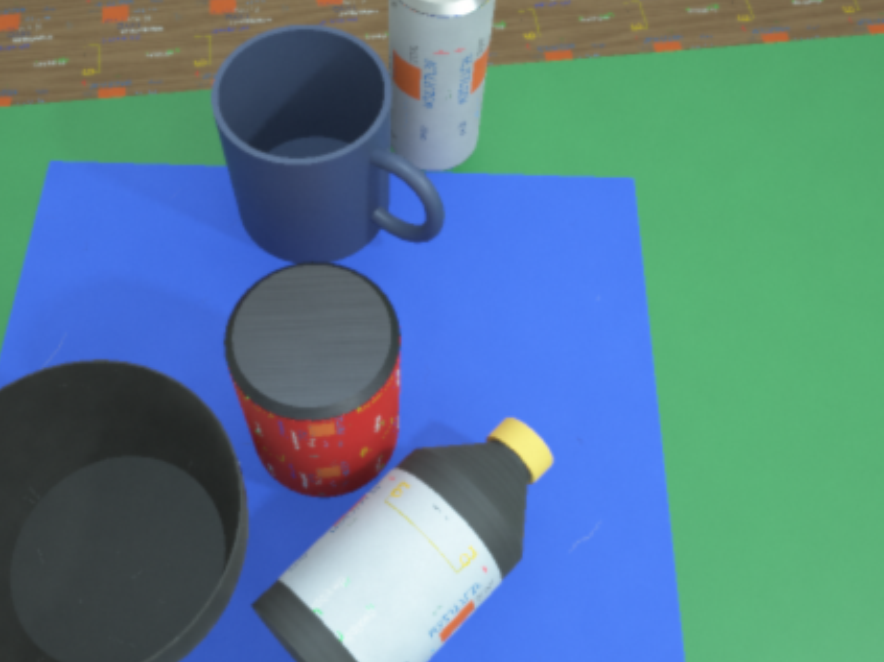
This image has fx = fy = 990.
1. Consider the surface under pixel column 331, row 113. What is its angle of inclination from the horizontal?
89°
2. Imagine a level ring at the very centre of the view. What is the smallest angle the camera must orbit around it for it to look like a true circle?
27°
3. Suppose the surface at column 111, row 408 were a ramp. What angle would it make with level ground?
77°
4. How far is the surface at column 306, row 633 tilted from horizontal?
6°
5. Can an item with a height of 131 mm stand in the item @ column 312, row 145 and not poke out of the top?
no
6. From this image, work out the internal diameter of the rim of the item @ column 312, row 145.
83 mm
